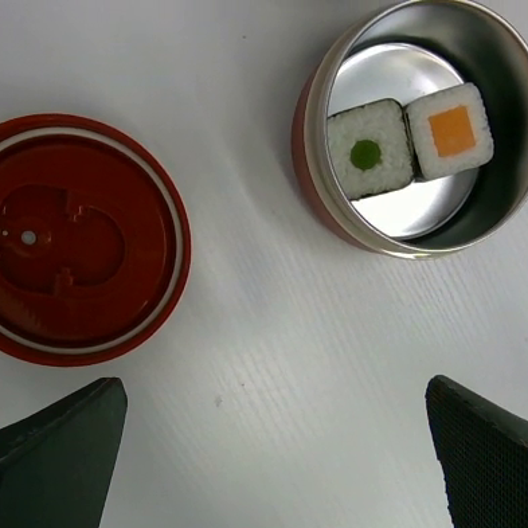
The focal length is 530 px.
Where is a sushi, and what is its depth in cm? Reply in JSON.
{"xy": [370, 141], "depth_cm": 24.2}
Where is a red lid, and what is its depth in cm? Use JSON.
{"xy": [59, 225], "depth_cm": 25.2}
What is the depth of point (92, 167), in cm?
24.7
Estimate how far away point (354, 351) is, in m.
0.298
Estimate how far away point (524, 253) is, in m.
0.309
